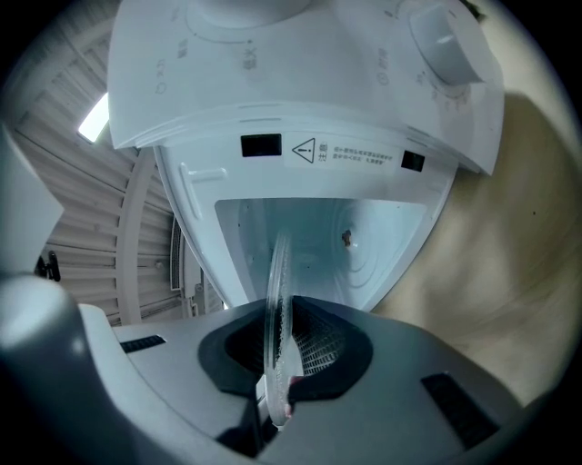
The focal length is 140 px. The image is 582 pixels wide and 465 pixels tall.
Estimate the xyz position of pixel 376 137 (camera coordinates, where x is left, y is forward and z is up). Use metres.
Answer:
(-0.048, 0.060, 0.052)

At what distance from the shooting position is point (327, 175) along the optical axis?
0.259ft

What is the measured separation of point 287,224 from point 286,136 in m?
0.336

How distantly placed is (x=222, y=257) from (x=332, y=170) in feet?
0.365

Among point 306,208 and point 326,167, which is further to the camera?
point 306,208

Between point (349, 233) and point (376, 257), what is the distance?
0.091 m

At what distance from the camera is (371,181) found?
0.266 ft

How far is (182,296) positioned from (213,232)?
115.22 inches

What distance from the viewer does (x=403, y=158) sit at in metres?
0.070

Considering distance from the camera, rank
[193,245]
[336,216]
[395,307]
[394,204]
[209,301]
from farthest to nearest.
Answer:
[209,301] → [336,216] → [395,307] → [394,204] → [193,245]

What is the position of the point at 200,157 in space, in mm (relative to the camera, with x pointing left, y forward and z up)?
(52, 66, 43)

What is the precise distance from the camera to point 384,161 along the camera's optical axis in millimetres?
72

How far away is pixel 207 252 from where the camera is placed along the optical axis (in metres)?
0.108

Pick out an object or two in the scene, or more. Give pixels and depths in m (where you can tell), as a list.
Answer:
- round white knob [446,55]
- small hub [345,237]: 0.284 m

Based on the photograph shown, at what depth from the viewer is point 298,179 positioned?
80 millimetres

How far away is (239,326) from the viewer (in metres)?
0.063

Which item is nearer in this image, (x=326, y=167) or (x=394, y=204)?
(x=326, y=167)

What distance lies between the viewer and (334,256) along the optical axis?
1.161ft
